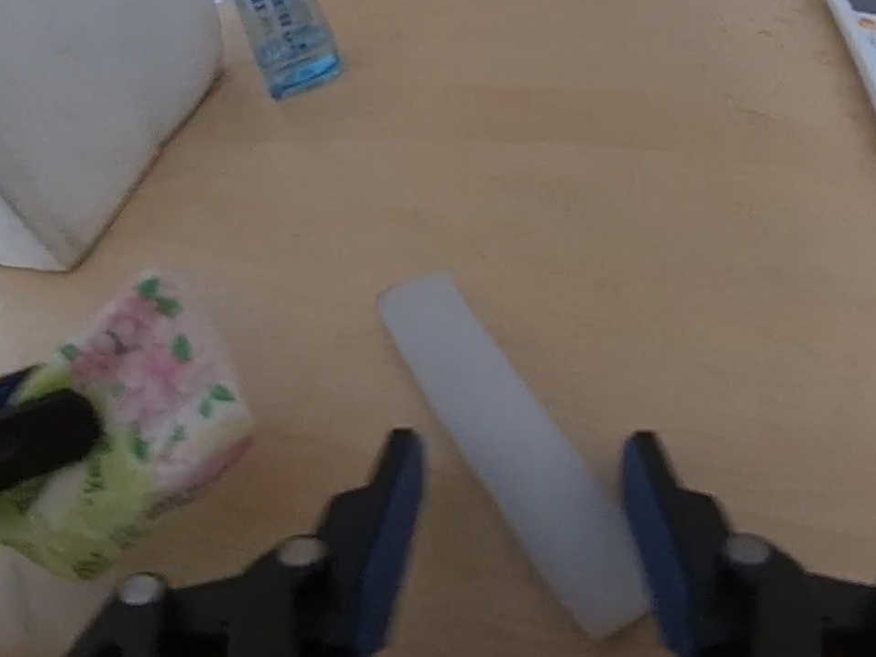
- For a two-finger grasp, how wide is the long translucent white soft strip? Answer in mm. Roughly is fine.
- approx. 21 mm
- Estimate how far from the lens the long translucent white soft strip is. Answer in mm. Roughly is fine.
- approx. 124 mm
